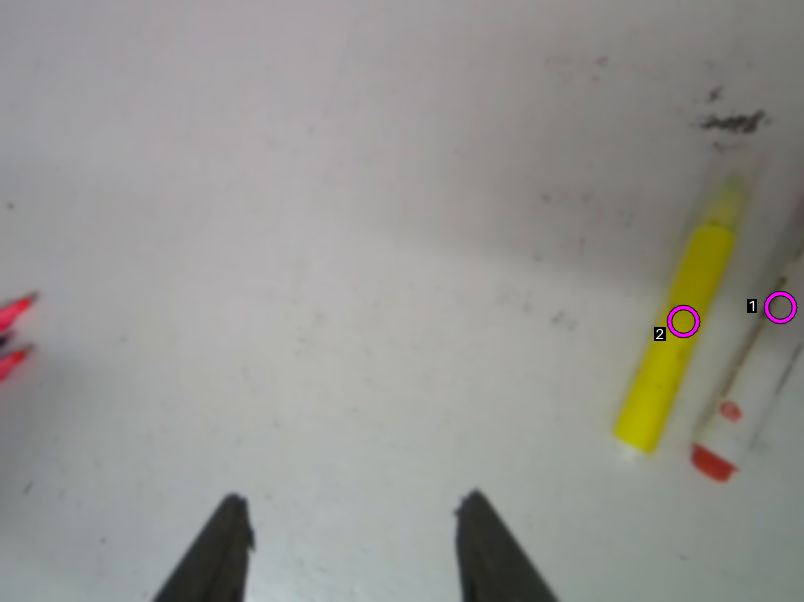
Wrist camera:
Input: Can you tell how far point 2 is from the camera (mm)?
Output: roughly 195 mm
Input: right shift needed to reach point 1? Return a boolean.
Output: true
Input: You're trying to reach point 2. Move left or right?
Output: right
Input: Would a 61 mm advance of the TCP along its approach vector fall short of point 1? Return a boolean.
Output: true
